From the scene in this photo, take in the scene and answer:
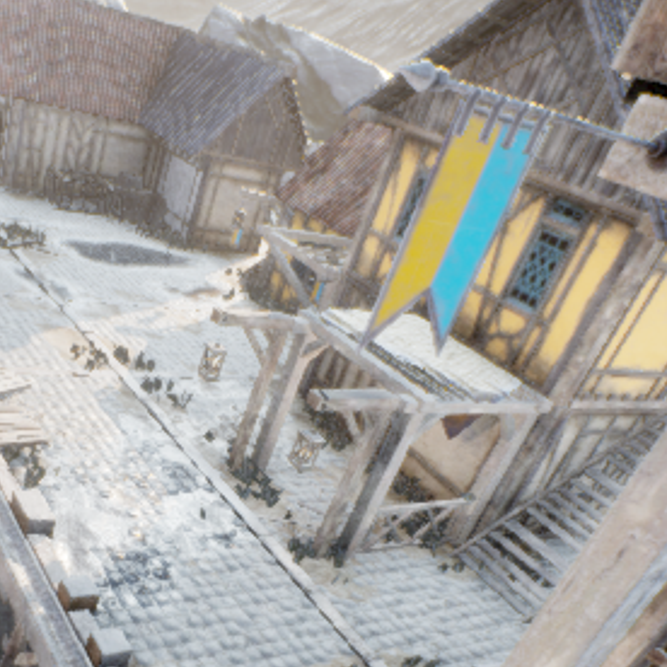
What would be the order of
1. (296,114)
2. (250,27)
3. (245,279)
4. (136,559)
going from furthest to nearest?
(250,27)
(296,114)
(245,279)
(136,559)

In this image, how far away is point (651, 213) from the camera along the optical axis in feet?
40.1

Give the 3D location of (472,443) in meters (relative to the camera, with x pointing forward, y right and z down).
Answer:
(15.03, 2.46, 2.11)

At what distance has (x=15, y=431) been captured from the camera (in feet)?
40.0

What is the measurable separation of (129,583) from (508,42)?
429 inches

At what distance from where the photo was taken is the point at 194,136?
26786 mm

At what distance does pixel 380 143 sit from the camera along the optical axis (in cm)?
2385

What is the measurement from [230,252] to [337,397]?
18.9m

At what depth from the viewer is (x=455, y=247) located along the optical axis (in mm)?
1890

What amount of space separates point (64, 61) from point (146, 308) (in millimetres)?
11954

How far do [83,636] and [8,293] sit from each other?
11870mm

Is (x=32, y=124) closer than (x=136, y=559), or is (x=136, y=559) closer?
(x=136, y=559)

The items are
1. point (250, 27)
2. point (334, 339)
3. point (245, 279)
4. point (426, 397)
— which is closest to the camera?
point (426, 397)

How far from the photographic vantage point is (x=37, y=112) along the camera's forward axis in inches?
1052

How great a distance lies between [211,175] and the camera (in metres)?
27.2

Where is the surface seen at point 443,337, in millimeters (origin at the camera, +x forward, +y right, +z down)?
(2014, 248, 24)

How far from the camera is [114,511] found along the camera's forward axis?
11.5 metres

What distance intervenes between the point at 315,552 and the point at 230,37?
39998 mm

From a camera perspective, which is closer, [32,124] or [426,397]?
[426,397]

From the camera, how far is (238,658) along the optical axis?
9.49 m

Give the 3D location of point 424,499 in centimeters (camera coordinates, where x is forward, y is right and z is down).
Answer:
(1550, 171, 327)

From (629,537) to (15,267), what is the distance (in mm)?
19643
